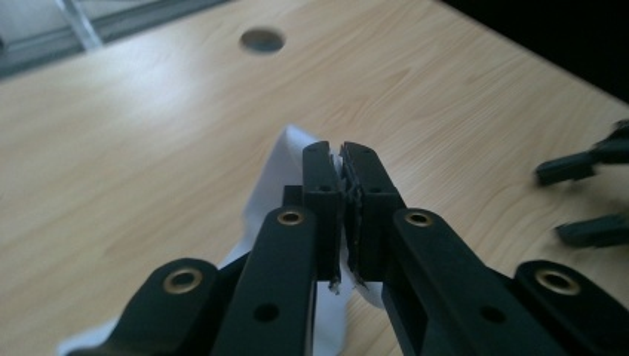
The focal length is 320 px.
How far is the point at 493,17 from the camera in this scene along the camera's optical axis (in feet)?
1.73

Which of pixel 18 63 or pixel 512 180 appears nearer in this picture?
pixel 512 180

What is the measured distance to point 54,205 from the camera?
0.23 m

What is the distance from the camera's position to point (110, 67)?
308 millimetres

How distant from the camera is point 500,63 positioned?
372 mm

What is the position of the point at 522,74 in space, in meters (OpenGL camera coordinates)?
(0.240, 0.117, -0.364)

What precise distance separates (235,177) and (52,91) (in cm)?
19.1

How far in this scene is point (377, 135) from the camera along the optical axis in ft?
0.95

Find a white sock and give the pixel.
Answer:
[287, 159]

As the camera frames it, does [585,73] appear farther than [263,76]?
Yes

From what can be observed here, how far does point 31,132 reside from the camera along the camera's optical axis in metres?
0.26

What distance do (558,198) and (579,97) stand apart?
0.516ft

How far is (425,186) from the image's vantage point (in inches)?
10.44

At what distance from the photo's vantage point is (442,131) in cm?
30.1

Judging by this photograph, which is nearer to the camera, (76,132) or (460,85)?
(76,132)

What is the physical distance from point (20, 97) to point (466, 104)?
1.359 ft

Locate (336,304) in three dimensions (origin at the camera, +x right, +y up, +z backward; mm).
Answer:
(15, -81, -204)

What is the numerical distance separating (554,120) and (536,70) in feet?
0.27
